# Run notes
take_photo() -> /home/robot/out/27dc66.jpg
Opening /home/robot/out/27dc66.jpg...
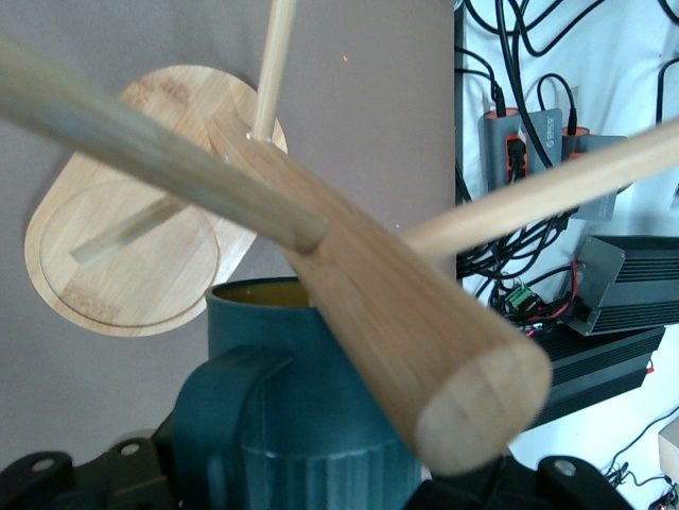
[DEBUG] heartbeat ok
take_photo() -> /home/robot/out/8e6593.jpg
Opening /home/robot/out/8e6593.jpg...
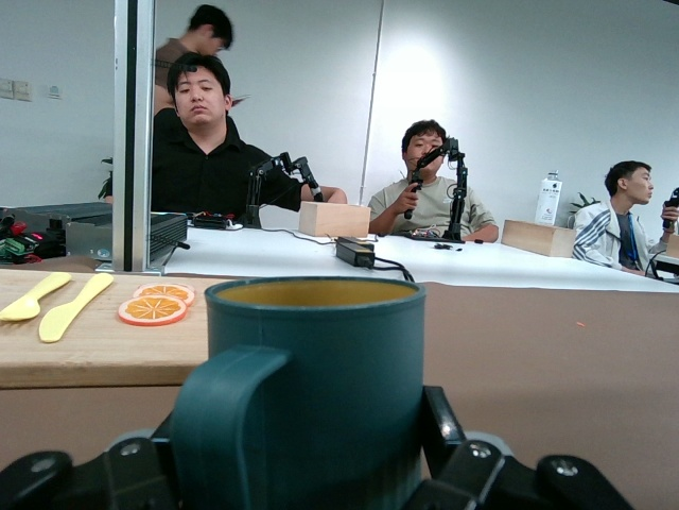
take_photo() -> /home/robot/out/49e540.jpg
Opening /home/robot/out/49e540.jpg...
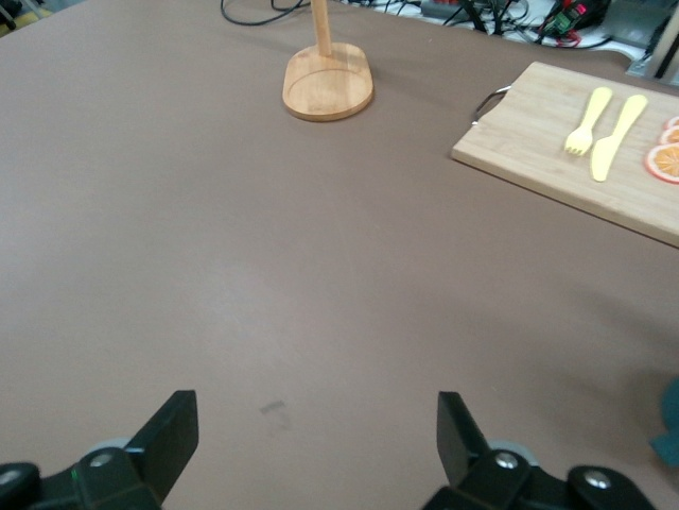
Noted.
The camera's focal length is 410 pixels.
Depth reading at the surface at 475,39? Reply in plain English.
The distance from the camera to the surface at 475,39 is 69.5 centimeters.
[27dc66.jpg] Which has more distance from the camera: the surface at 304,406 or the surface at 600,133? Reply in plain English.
Of the surface at 600,133 and the surface at 304,406, the more remote from the camera is the surface at 600,133.
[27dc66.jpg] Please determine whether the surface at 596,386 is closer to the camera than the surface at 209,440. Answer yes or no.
no
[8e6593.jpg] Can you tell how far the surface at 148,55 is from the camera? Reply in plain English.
Along the camera's viewing axis, the surface at 148,55 is 48.1 centimeters out.
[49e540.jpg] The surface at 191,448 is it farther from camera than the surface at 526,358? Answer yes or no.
no
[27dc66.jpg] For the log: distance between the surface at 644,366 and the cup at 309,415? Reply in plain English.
Measured point to point, the surface at 644,366 and the cup at 309,415 are 69.5 centimeters apart.
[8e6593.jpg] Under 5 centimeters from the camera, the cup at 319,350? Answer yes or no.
no
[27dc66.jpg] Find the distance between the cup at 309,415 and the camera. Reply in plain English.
Measured from the camera, the cup at 309,415 is 10.6 centimeters away.
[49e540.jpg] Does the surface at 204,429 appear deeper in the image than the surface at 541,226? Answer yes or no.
no
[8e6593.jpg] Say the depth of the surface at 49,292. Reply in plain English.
The picture puts the surface at 49,292 at a depth of 37.9 centimeters.
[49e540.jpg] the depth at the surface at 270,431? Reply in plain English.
In camera coordinates, the surface at 270,431 has a depth of 33.3 centimeters.
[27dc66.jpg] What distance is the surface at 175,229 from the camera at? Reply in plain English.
The depth of the surface at 175,229 is 30.8 centimeters.
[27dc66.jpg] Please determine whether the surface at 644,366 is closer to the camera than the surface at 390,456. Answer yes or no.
no
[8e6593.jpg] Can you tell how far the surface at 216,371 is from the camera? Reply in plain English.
Relative to the camera, the surface at 216,371 sits at a depth of 10.0 centimeters.
